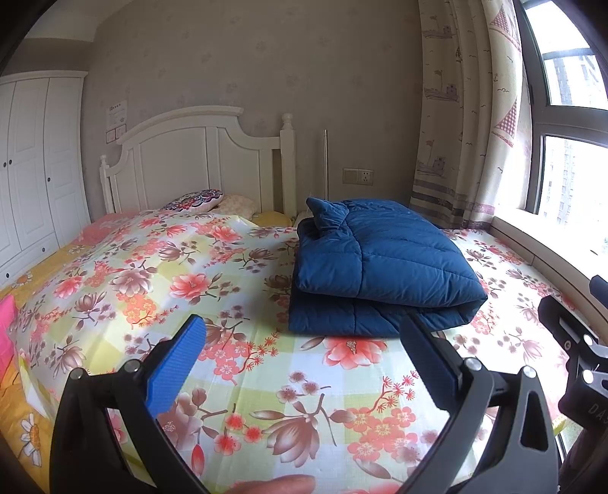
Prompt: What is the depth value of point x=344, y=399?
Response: About 19.7 cm.

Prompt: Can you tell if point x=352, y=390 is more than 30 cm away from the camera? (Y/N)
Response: N.

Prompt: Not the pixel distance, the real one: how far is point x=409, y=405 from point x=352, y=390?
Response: About 6.3 cm.

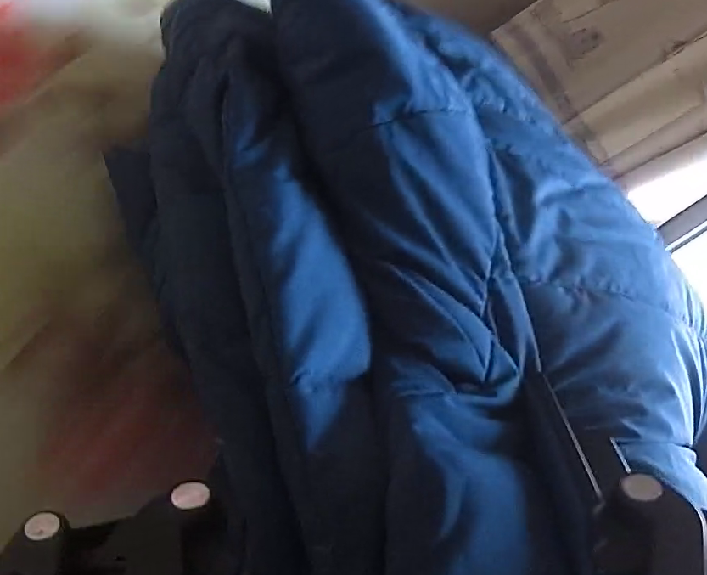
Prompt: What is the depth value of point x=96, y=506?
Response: About 13.6 cm.

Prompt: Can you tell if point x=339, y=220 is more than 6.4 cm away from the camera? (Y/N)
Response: Y.

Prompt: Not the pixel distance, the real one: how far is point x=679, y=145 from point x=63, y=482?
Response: About 82.3 cm.

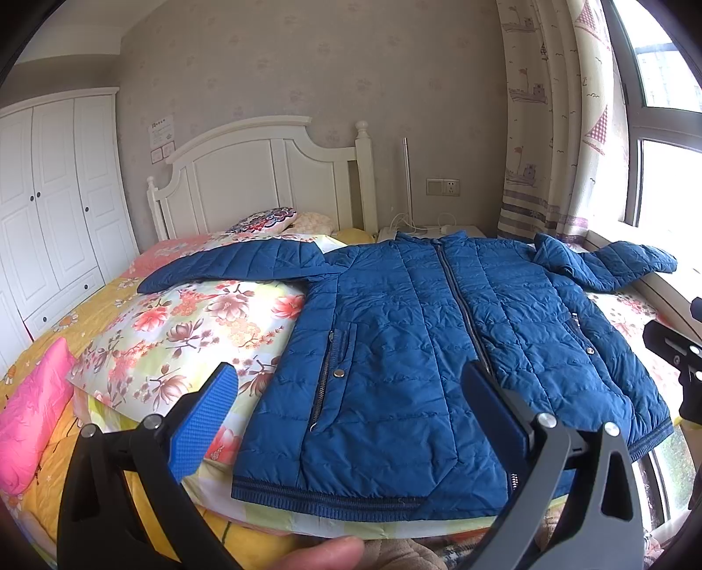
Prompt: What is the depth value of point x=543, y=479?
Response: About 4.0 cm.

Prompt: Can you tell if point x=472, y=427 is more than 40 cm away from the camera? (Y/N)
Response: N.

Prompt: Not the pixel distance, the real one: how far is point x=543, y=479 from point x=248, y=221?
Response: About 137.3 cm.

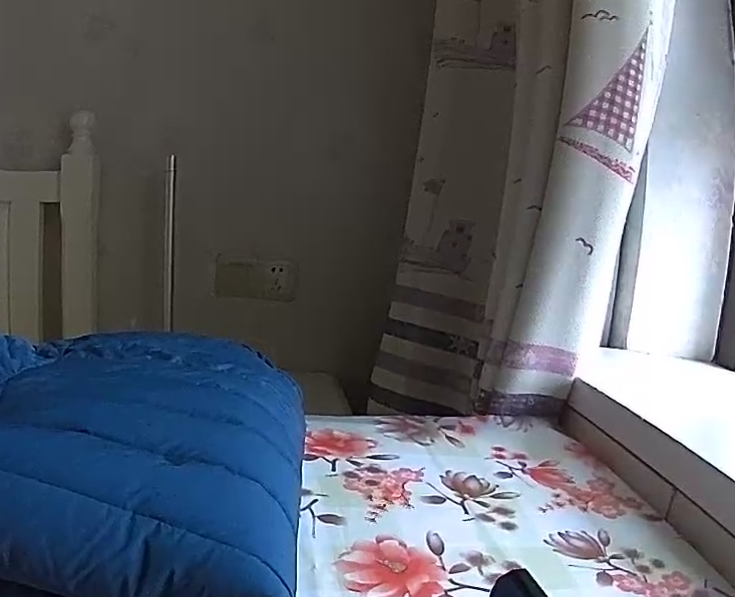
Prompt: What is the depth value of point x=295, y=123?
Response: About 129.6 cm.

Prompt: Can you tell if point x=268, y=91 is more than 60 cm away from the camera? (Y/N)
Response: Y.

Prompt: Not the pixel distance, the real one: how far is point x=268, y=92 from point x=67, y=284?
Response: About 60.1 cm.

